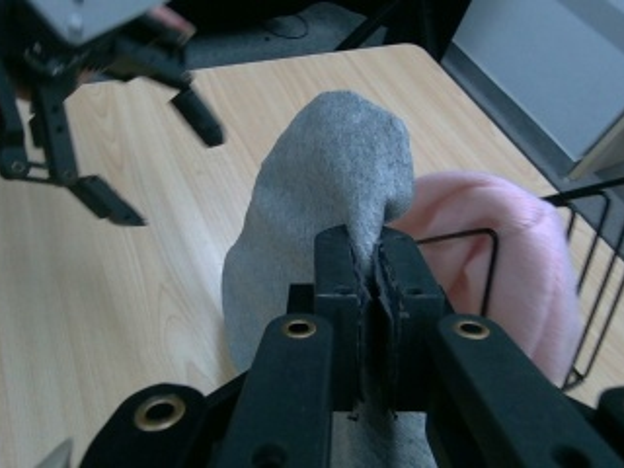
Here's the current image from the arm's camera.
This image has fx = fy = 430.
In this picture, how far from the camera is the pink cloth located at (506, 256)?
21.5 cm
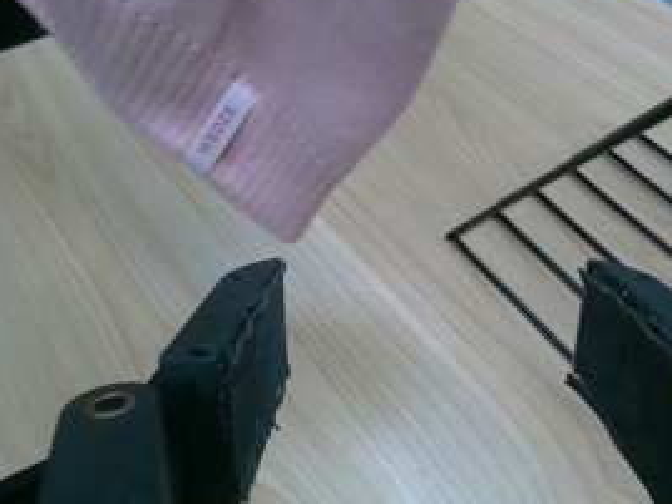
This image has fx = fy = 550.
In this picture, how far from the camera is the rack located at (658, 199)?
31.5 cm
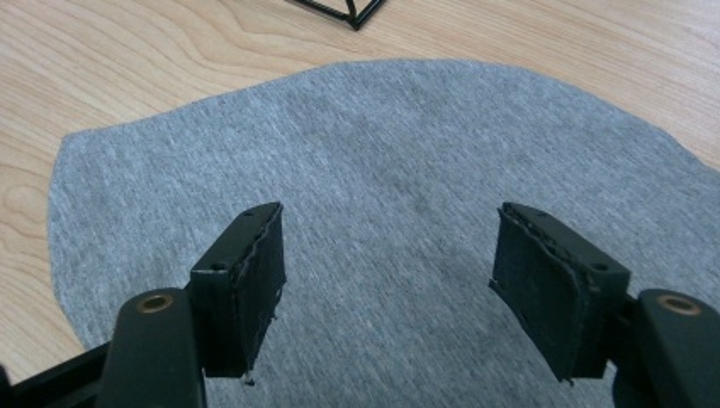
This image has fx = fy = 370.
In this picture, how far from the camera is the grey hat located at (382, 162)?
14.3 cm
